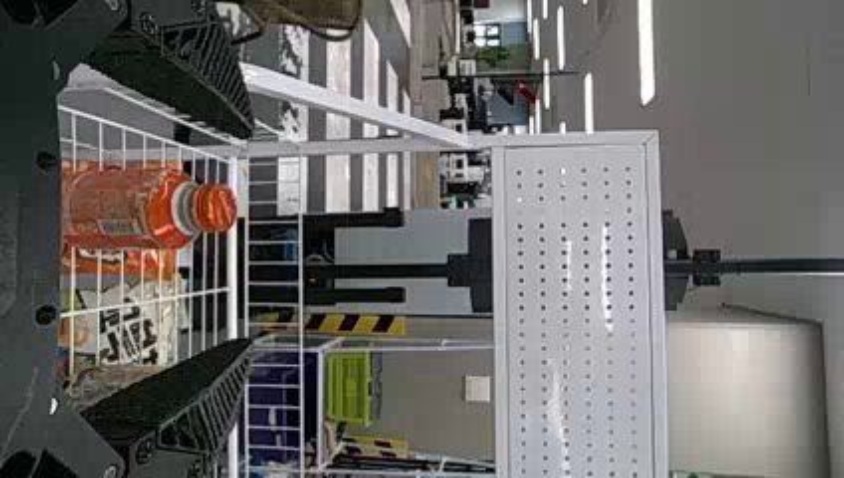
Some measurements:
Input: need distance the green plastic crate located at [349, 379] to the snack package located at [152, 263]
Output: Somewhere around 1496 mm.
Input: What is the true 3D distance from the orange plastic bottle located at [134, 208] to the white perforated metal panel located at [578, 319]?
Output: Best guess: 450 mm.
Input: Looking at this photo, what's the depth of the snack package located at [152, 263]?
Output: Depth: 542 mm.
